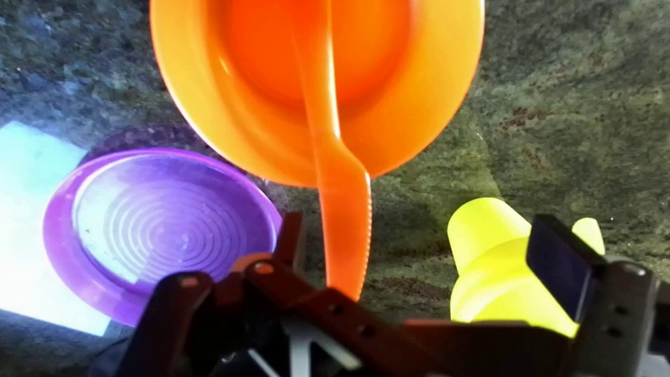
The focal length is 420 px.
The surface at [126, 222] and the surface at [287, 312]: which one is nearer to the camera?
The surface at [287, 312].
Could you estimate how far the surface at [623, 221] is from the camera? Round it.
38 cm.
Which one's nearer, the surface at [531, 209] or the surface at [75, 61]?
The surface at [75, 61].
How far is the surface at [287, 312] away from the surface at [623, 221]? Round it.
40 cm.
What's the range from the camera to the surface at [134, 3]? Round it.
26 cm.
how far the surface at [531, 209] from the surface at [483, 280]
Round it.
15 cm.
Judging from the image, how far is the surface at [75, 61] from the surface at [126, 222]? Round it.
13 cm.
